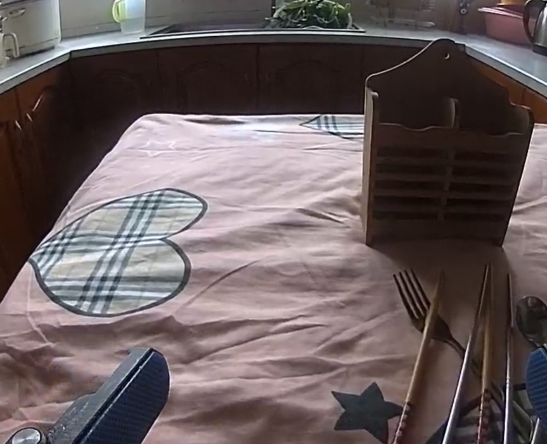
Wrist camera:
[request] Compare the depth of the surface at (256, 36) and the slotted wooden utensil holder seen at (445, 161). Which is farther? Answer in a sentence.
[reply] The surface at (256, 36) is farther.
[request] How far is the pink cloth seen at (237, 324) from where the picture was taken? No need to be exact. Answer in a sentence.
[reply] The depth is 308 mm.
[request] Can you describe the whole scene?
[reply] A table with a pink, patterned cloth stands in a kitchen, and a slotted wooden holder sits on it behind some chopsticks, a fork and a spoon. Two blue-padded gripper fingers reach in from the bottom corners. Behind the table are brown cabinets and a counter with leafy greens on it.
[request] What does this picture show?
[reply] It shows a table in a kitchen covered with a pink cloth, with a wooden holder, a fork, a spoon and some chopsticks on it.
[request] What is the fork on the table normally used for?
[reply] Picking up and eating food.
